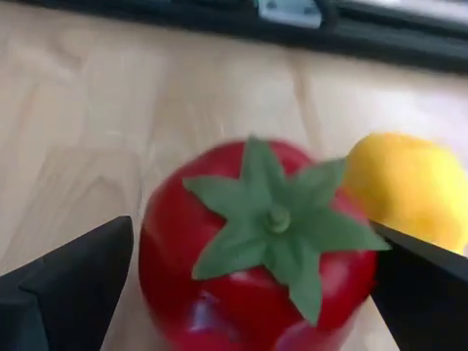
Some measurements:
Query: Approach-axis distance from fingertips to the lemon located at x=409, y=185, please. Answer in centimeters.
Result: 1.2 centimeters along the approach axis.
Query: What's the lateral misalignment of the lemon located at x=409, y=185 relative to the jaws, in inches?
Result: Looks like 2.4 inches right.
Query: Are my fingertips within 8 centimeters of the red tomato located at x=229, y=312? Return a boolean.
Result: True
